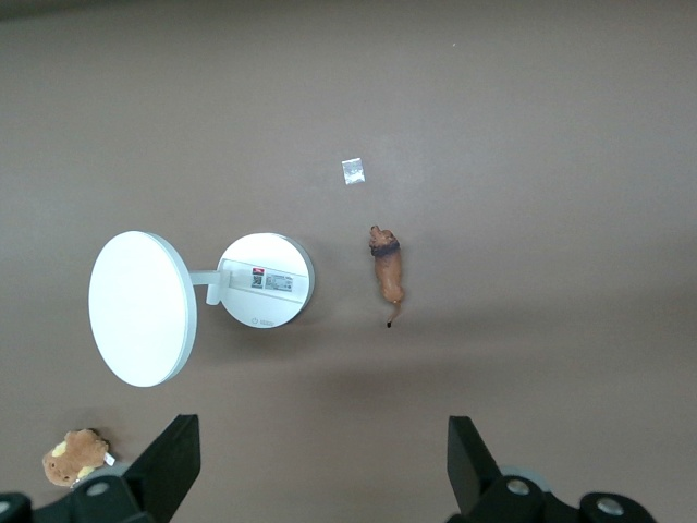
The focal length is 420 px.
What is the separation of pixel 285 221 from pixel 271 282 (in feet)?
0.266

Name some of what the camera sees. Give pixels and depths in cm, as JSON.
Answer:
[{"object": "brown plush", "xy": [76, 457], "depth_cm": 57.1}]

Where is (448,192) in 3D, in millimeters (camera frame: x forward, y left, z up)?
(522, -119, 91)

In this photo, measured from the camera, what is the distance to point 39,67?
558mm

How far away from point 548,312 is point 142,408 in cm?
55.7

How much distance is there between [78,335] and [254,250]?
290 mm

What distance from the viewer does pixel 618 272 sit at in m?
0.510

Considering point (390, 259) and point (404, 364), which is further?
point (404, 364)

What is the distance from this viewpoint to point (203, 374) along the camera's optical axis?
1.870ft

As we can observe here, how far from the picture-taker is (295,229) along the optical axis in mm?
543

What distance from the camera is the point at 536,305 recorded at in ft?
1.714

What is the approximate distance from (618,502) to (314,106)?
0.514 meters

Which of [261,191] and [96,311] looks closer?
[96,311]

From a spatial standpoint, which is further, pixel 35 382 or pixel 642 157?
pixel 35 382

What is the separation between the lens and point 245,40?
0.530 metres

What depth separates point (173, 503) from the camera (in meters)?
0.130

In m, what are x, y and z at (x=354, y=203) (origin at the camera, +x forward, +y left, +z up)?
(0.534, -0.003, 0.080)

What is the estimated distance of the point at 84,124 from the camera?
558 millimetres
